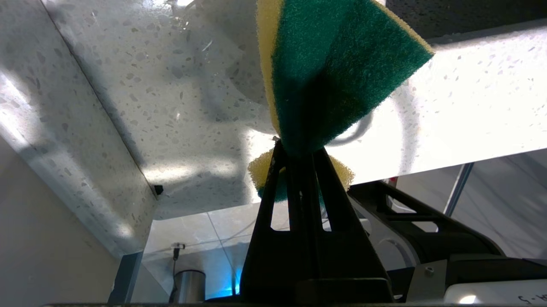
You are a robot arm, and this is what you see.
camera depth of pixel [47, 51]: 11.6 centimeters
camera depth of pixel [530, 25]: 15.9 centimeters
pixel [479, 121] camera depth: 18.9 centimeters
